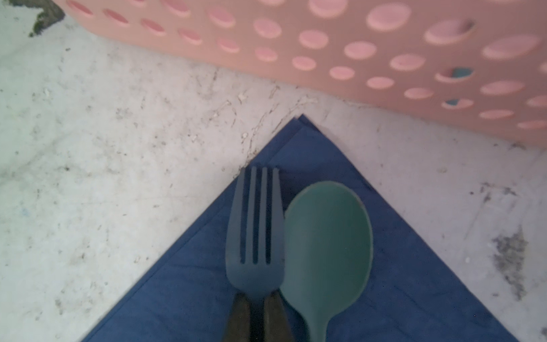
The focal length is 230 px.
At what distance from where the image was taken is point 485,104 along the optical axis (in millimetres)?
87

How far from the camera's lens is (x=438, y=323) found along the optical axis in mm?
105

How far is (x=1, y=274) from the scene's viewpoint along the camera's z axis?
93 mm

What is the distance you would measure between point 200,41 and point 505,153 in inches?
5.77

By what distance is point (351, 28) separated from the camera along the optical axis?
63mm

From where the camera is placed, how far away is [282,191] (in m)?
0.10

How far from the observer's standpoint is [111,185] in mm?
101

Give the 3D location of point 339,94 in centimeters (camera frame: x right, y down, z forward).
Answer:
(3.0, -3.3, 10.7)

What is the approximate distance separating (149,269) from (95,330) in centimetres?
3.4

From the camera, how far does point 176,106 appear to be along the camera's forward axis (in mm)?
106

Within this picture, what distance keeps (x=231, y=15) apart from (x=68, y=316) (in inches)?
5.37

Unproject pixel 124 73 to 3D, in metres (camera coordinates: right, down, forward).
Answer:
(-0.074, -0.045, 0.106)

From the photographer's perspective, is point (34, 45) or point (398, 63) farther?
point (34, 45)

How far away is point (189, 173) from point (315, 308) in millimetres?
78

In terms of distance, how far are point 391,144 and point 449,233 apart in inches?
1.82

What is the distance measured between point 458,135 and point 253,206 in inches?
4.07

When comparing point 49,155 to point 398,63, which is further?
point 49,155

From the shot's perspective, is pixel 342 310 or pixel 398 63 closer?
pixel 398 63

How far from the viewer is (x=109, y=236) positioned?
9.9cm

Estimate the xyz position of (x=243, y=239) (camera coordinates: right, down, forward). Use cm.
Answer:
(-1.2, 2.6, 8.9)

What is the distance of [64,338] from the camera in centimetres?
9.3
